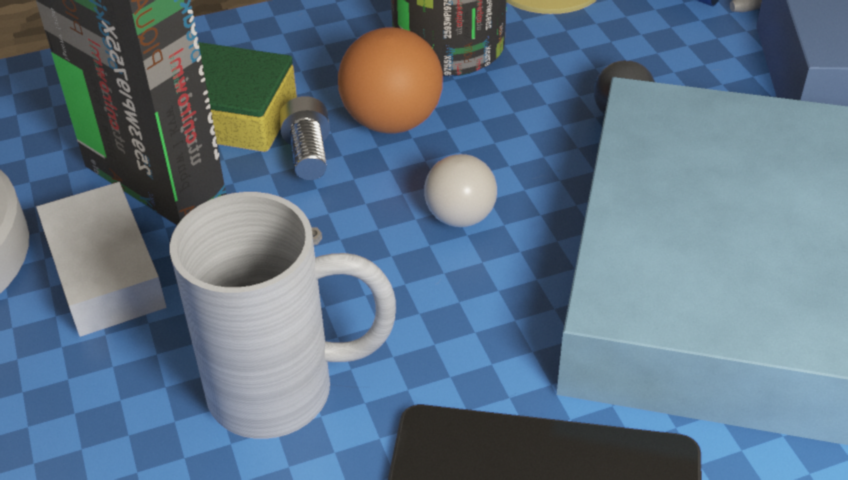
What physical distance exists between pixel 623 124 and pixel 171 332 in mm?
284

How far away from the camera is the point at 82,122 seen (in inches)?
27.69

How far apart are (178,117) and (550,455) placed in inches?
10.85

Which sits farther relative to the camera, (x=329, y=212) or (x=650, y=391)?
(x=329, y=212)

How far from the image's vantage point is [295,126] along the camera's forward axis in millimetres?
732

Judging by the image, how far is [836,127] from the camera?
0.676 meters

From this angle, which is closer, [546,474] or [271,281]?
[271,281]

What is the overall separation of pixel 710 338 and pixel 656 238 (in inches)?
2.78

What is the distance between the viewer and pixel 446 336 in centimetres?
63.7

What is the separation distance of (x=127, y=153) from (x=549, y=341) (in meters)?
0.270

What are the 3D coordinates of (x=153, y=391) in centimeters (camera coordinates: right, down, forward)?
(-14.2, 8.0, 61.4)

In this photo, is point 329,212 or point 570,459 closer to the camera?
point 570,459

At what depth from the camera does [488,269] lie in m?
0.671

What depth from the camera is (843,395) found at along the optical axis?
55.7cm

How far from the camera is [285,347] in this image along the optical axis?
548 millimetres

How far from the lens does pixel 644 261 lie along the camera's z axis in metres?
0.603

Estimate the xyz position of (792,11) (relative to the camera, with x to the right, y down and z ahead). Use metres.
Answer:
(0.235, -0.146, 0.745)
